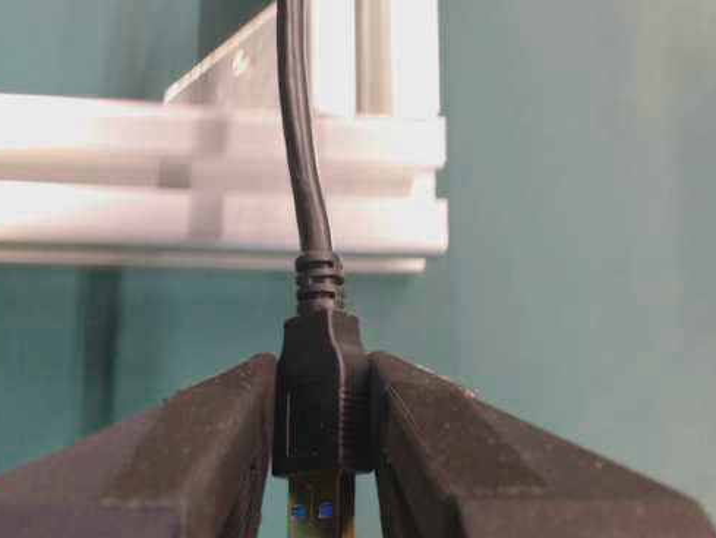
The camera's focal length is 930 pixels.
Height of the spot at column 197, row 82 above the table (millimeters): 22
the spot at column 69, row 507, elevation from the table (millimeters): 143
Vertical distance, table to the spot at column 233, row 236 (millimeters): 29
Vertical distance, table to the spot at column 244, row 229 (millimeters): 29
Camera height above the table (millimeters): 213
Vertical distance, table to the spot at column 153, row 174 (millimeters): 25
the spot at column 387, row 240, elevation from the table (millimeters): 31
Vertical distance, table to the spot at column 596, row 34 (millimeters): 0
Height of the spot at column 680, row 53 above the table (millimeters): 0
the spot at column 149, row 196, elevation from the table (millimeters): 28
